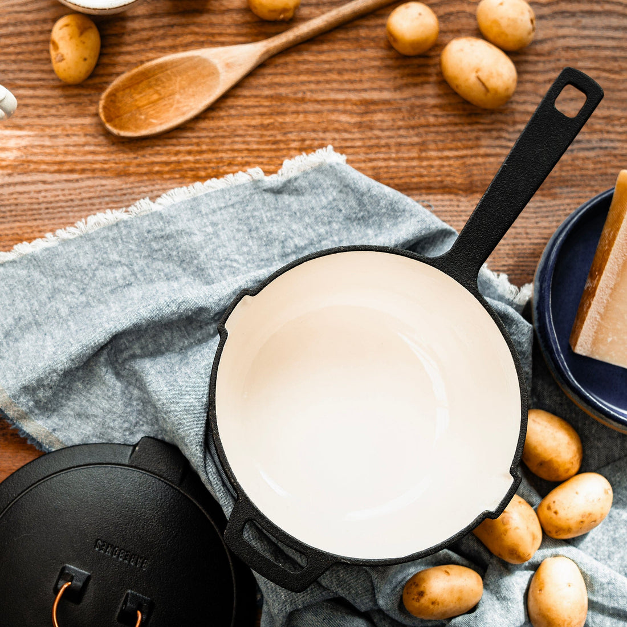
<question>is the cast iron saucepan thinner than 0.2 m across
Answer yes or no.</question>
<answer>no</answer>
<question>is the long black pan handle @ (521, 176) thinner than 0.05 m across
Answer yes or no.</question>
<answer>yes</answer>
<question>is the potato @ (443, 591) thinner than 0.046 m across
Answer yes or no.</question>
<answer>yes</answer>
